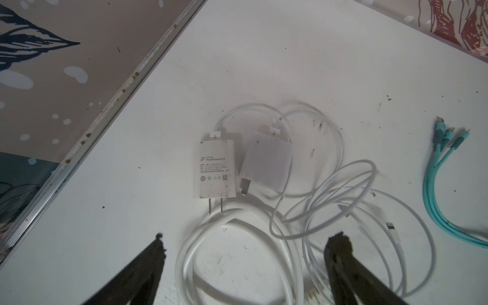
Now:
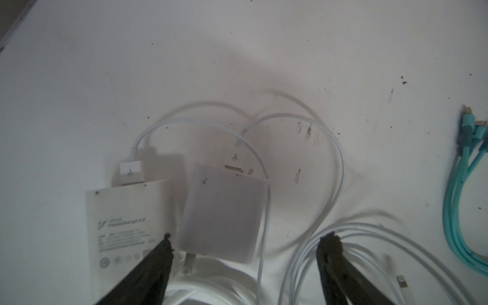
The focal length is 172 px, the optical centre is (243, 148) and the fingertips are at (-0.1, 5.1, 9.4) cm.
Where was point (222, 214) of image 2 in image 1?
[266, 160]
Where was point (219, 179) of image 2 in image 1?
[266, 141]
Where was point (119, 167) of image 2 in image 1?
[208, 133]
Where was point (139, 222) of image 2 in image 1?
[222, 160]
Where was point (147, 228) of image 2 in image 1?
[225, 164]
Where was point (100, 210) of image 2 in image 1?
[202, 151]
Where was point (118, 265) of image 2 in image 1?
[209, 181]
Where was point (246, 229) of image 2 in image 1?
[279, 169]
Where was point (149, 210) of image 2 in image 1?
[227, 154]
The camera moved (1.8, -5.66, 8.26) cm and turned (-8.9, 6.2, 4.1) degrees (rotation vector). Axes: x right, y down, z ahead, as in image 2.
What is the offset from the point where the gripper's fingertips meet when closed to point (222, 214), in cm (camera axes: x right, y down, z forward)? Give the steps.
In image 1: (266, 160)
Lens distortion: small
With the camera's turn undone = (266, 160) rotated by (8.9, -6.2, -4.1) degrees = (247, 132)
Shift in y = 132 - 214 = -82 px
Pixels from centre = 132 - 148 = -16 px
Depth = (focal length * move down - pixels from centre * move ahead) / shift = (172 * (-5.66) - (-16) * 8.26) / (-82) = (-973.52 - (-132.16)) / (-82) = -841.36 / (-82) = 10.3 cm
Right of the camera ~ -1.2 cm
Down from the camera ~ 3.7 cm
From the fingertips = (right, down, depth) - fingertips = (-1.2, 3.7, 10.3) - (-0.1, 5.1, 9.4) = (-1.1, -1.4, 0.9) cm
If I closed now, would that point be between the fingertips? maybe
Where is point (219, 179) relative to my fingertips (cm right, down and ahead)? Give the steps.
In image 1: (266, 141)
Lens distortion: small
With the camera's turn undone = (266, 141) rotated by (8.9, -6.2, -4.1) degrees = (246, 113)
Shift in y = 113 - 179 = -66 px
Pixels from centre = 113 - 148 = -35 px
Depth = (focal length * move down - pixels from centre * move ahead) / shift = (172 * (-5.66) - (-35) * 8.26) / (-66) = (-973.52 - (-289.1)) / (-66) = -684.42 / (-66) = 10.4 cm
Right of the camera ~ -1.4 cm
Down from the camera ~ 1.7 cm
From the fingertips = (right, down, depth) - fingertips = (-1.4, 1.7, 10.4) - (-0.1, 5.1, 9.4) = (-1.3, -3.4, 1.0) cm
If I closed now, would that point be between the fingertips? no
